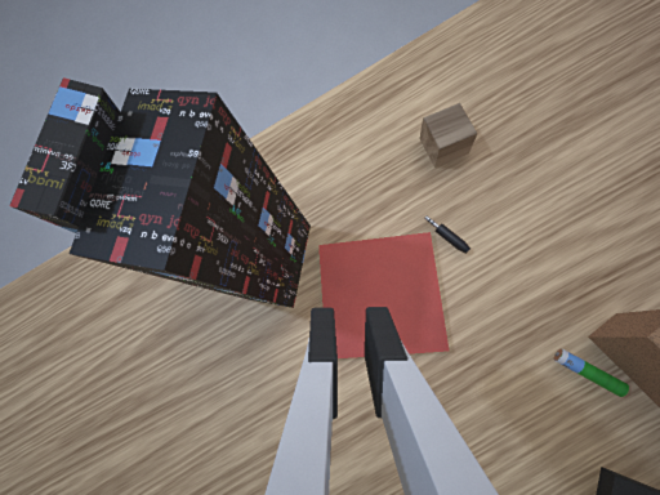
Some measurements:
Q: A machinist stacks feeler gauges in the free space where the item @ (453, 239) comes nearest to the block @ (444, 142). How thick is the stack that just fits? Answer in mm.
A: 47mm
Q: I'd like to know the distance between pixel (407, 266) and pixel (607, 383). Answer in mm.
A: 154mm
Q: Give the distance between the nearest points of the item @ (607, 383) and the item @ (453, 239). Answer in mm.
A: 93mm
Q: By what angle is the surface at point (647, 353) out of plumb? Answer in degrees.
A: 0°
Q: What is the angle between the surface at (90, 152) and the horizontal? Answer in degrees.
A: 70°
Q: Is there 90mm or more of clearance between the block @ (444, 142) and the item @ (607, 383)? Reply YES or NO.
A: YES
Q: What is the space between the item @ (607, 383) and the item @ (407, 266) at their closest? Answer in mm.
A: 73mm
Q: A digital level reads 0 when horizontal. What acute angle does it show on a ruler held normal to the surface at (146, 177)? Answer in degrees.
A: 90°
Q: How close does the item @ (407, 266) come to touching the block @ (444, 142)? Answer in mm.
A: 62mm
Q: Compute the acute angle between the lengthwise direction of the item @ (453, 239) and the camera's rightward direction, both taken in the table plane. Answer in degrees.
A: 45°
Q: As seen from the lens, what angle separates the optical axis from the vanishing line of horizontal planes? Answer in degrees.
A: 73°
